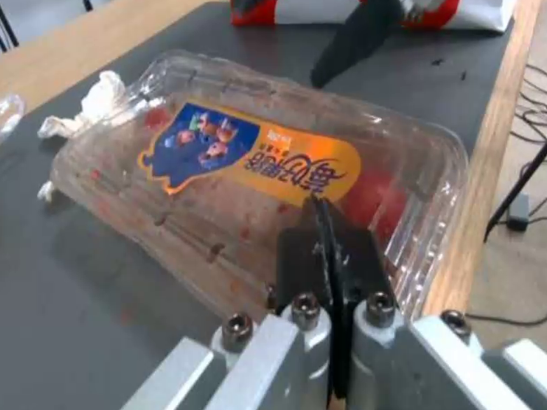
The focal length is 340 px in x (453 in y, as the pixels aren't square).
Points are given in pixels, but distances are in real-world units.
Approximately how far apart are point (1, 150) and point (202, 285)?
26.1 centimetres

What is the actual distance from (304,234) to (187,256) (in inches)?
2.92

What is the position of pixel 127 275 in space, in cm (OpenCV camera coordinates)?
(-7.9, 2.9, 18.7)

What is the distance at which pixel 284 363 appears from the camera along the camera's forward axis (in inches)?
2.99

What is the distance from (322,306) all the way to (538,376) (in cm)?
5.1

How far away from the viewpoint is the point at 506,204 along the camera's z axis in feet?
3.364

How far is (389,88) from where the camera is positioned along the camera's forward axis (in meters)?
0.263

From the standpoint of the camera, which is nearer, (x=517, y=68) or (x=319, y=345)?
(x=319, y=345)

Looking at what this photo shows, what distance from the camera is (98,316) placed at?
17.3 centimetres

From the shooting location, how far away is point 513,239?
3.529ft

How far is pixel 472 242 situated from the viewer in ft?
0.534

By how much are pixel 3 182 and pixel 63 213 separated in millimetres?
82

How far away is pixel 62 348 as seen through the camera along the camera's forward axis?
164 millimetres

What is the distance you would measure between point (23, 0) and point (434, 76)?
2.904 metres

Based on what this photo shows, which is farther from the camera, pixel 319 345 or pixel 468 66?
pixel 468 66

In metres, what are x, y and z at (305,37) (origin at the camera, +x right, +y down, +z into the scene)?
(0.034, -0.131, 0.357)

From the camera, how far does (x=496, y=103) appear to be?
229 millimetres

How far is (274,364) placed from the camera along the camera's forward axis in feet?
0.240

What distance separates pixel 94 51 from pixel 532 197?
1373mm

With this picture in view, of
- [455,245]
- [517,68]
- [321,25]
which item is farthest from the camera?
[321,25]

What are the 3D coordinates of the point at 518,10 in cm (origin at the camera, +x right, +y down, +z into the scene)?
(23.3, -13.9, 31.5)

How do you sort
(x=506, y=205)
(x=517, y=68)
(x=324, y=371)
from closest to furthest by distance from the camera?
(x=324, y=371)
(x=517, y=68)
(x=506, y=205)

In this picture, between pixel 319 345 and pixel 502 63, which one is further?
pixel 502 63
